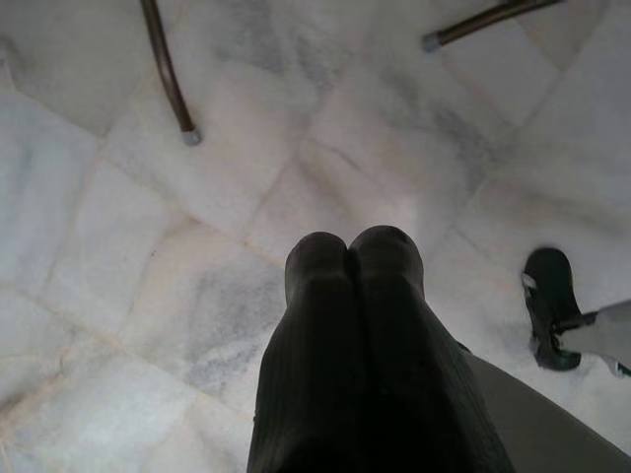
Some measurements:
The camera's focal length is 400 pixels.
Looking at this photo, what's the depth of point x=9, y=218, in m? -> Roughly 0.63 m.
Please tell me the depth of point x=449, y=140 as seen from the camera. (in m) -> 0.62 m from the camera.
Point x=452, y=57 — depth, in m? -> Approximately 0.62 m.
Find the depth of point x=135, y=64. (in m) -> 0.61 m or so.
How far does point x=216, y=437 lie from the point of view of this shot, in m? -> Roughly 0.63 m from the viewpoint.
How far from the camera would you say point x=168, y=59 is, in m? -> I'd say 0.56 m.
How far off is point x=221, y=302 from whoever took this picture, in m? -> 0.62 m, roughly.
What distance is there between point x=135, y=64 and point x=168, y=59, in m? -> Roughly 0.08 m in a straight line.
